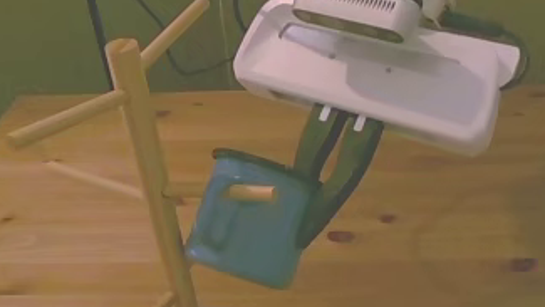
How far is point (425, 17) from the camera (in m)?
0.47
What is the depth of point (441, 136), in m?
0.46
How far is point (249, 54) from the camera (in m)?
0.50
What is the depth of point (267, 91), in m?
0.52
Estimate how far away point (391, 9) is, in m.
0.47
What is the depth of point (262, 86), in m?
0.51
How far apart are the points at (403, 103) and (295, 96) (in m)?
0.10
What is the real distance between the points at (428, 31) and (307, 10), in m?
0.09
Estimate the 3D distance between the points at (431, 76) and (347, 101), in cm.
6.1
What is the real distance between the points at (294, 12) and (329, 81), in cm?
6.7
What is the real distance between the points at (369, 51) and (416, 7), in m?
0.04
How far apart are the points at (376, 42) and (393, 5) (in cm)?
2.9
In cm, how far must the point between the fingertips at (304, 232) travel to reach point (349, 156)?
6.1
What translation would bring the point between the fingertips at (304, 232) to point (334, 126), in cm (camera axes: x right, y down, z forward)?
2.1, -7.4, 1.1
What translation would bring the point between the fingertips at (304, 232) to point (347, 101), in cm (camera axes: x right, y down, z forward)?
3.1, -9.1, 0.7
